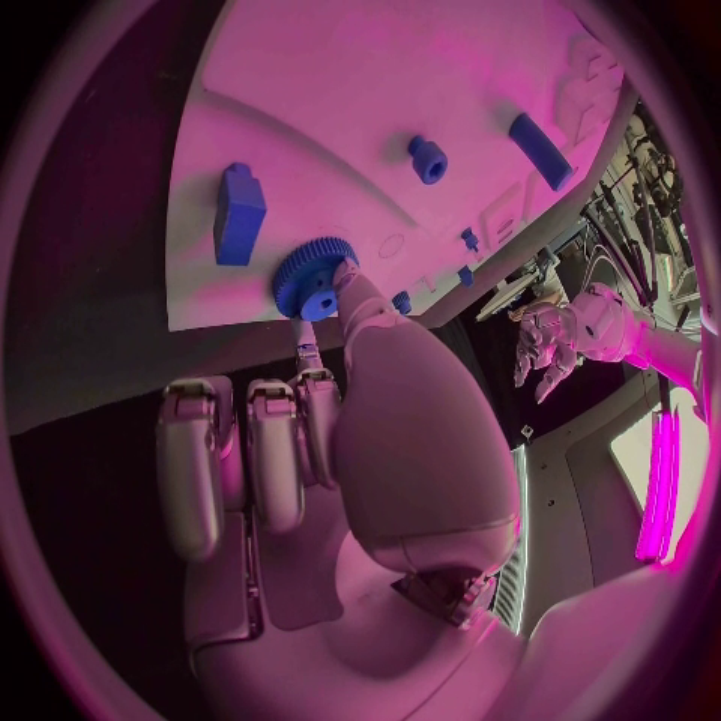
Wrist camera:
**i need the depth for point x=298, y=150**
roughly 64 mm

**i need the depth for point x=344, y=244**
roughly 124 mm

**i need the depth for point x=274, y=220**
roughly 88 mm

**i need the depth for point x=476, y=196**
roughly 132 mm

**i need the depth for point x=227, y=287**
roughly 110 mm

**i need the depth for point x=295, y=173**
roughly 73 mm

